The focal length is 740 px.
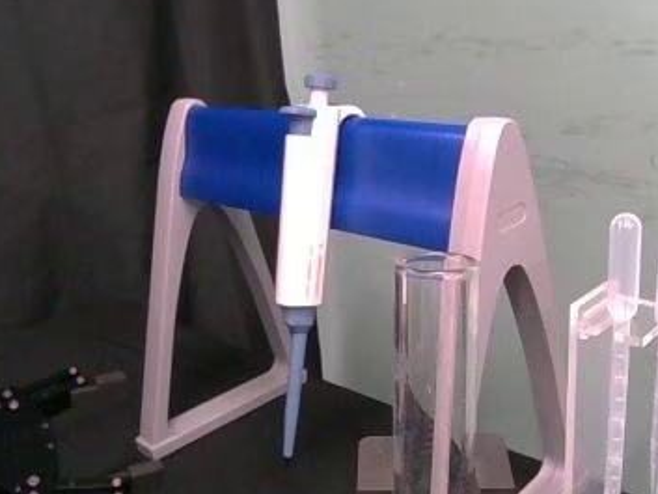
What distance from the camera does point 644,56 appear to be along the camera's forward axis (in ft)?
2.239

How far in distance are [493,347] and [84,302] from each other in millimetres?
513

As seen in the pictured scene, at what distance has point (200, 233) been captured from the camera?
0.997 meters

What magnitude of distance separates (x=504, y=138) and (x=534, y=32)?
1.443 feet

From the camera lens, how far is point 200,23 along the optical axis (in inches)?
35.47

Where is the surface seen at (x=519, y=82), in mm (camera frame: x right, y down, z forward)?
(207, -179, 783)

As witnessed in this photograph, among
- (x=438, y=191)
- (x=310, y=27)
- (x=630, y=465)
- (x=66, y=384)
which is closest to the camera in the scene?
(x=438, y=191)

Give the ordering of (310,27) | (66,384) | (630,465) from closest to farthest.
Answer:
1. (66,384)
2. (630,465)
3. (310,27)

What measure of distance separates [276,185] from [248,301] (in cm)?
58.9

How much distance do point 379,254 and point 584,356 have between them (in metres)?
0.651

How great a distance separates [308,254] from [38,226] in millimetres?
540

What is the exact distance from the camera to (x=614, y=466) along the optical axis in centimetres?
38.0

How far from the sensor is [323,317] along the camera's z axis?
1134mm

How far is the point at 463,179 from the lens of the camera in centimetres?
37.3

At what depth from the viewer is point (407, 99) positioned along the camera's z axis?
35.19 inches

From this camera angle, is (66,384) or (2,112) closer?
(66,384)

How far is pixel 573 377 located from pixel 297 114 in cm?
20.8

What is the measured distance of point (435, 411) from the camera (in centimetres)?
14.1

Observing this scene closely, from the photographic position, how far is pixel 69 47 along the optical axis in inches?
32.82

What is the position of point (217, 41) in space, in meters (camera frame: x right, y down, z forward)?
(-0.138, -0.256, 0.918)

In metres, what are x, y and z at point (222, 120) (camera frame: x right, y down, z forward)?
(-0.075, -0.091, 0.528)

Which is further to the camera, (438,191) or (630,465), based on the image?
(630,465)

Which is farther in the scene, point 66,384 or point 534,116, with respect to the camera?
point 534,116
